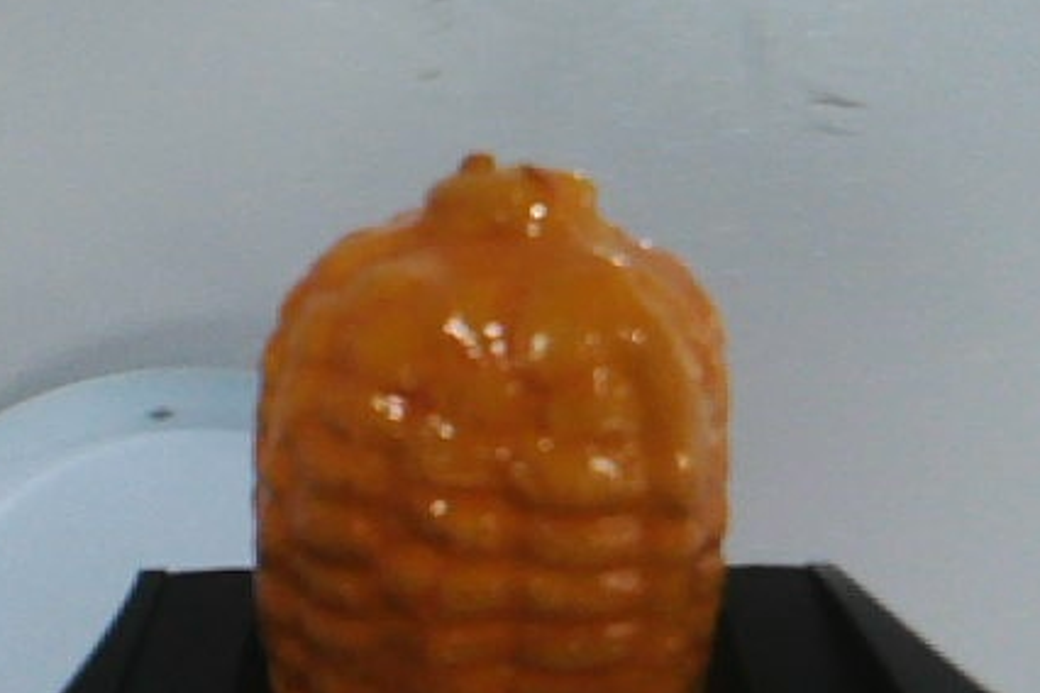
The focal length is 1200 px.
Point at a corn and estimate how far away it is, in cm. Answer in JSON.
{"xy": [489, 499], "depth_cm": 9.3}
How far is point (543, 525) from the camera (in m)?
0.094
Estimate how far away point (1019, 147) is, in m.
0.260
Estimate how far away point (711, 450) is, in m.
0.260
